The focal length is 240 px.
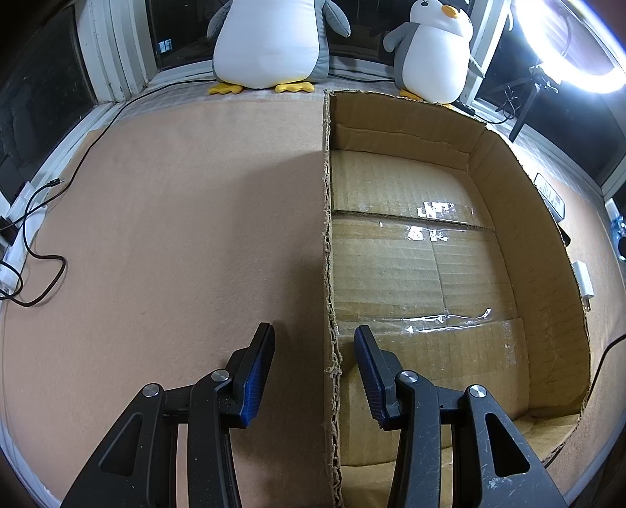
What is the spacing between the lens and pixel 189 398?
0.223 ft

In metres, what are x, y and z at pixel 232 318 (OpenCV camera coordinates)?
(-0.049, 0.031, 0.134)

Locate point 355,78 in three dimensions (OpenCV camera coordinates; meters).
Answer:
(0.071, -0.331, 0.326)

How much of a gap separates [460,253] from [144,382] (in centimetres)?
23.9

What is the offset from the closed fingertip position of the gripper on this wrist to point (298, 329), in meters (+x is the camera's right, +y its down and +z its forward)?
(-0.009, 0.001, 0.004)

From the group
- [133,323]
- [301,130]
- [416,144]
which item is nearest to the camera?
[133,323]

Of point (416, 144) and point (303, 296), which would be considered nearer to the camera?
point (303, 296)

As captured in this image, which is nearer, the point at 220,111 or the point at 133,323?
the point at 133,323

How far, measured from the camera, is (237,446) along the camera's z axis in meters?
0.101

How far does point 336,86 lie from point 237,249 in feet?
1.048

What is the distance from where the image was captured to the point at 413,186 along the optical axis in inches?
7.32

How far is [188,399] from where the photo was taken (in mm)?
67

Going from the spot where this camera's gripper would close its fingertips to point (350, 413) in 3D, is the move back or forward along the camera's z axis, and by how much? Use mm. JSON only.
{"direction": "back", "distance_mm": 21}

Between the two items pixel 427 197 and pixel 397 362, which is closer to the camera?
pixel 397 362

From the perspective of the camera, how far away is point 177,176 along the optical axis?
0.184m

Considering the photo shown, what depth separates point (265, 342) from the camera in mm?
103

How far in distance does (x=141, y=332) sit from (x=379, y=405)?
0.146 m

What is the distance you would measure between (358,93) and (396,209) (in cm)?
10.2

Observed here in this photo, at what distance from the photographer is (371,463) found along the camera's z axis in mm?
96

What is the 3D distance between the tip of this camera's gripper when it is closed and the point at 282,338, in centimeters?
1.9

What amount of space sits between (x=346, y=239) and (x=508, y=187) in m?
0.158

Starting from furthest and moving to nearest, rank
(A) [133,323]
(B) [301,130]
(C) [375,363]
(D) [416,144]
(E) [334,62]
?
(E) [334,62]
(B) [301,130]
(D) [416,144]
(A) [133,323]
(C) [375,363]

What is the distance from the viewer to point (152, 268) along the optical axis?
14.4 centimetres

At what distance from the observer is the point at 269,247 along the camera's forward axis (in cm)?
15.6

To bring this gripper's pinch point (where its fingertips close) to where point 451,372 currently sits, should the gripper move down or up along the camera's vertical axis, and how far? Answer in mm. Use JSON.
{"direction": "down", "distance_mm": 30}

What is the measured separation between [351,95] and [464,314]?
0.187 meters

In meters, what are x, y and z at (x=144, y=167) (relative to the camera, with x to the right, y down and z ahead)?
(-0.179, -0.103, 0.191)
